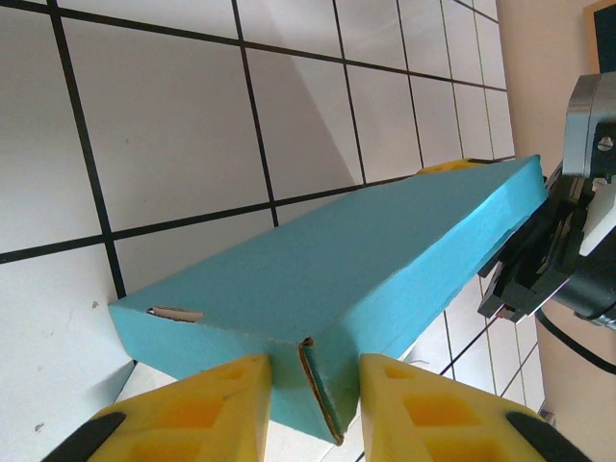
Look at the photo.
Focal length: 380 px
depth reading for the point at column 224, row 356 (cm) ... 10.8
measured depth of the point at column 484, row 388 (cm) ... 45.8
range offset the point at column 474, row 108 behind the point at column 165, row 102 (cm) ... 28.5
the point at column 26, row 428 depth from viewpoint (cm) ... 14.9
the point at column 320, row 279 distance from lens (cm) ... 11.9
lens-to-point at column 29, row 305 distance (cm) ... 15.1
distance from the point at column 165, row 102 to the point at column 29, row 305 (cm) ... 11.3
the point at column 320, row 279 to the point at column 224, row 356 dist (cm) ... 3.6
